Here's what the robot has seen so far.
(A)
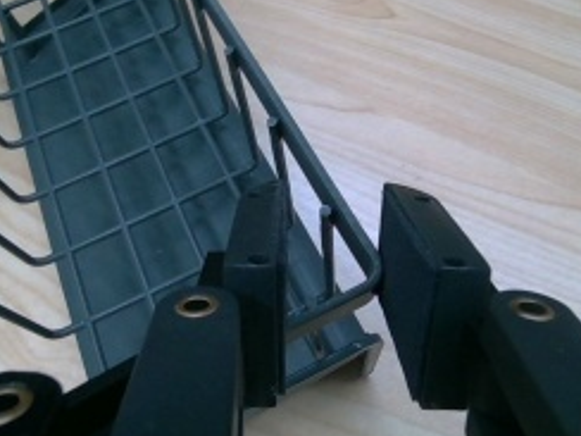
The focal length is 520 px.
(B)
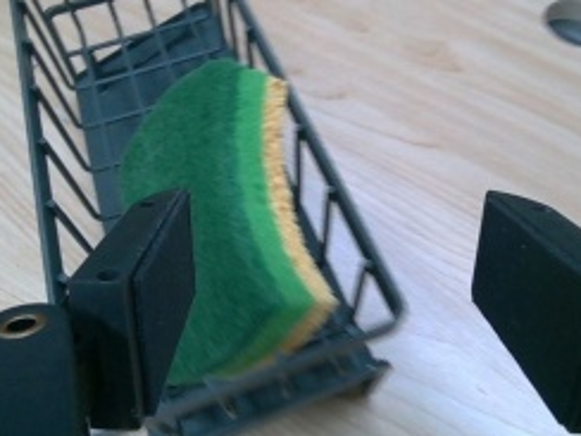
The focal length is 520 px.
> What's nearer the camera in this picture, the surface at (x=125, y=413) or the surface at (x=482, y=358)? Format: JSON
{"result": "surface at (x=125, y=413)"}
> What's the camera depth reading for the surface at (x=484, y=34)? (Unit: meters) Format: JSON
{"result_m": 0.339}
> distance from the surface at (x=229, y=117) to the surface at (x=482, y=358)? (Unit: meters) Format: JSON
{"result_m": 0.158}
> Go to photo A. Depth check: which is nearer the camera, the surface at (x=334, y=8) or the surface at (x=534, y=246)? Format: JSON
{"result": "surface at (x=534, y=246)"}
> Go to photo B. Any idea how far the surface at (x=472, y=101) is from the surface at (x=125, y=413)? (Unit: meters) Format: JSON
{"result_m": 0.289}
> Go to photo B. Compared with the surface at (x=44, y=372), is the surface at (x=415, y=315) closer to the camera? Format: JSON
{"result": false}
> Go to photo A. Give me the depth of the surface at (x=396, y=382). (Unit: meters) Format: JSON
{"result_m": 0.188}
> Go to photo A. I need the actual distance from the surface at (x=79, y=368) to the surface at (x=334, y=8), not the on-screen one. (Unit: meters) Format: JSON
{"result_m": 0.217}
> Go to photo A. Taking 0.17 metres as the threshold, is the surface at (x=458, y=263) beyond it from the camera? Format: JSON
{"result": false}
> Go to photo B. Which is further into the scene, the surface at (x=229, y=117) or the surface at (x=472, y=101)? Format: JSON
{"result": "surface at (x=472, y=101)"}
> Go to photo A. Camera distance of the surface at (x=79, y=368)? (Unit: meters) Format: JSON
{"result_m": 0.201}
